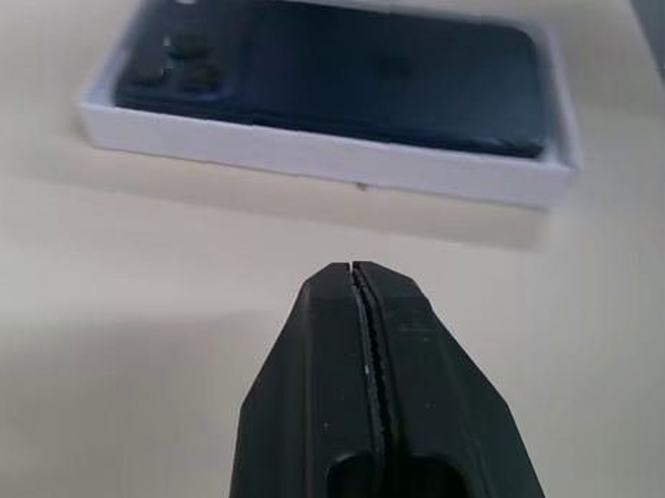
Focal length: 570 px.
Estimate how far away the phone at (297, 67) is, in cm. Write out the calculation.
Physical size: about 15.0 cm
Edges: (131, 51), (545, 92)
Size in the image = sqrt((545 - 131)^2 + (92 - 51)^2) = 416 px
Distance = focal length * physical size / size in the image = 570 * 15.0 / 416 = 20.6 cm
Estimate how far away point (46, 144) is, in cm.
20.6
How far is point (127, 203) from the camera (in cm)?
19.1
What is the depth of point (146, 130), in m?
0.194
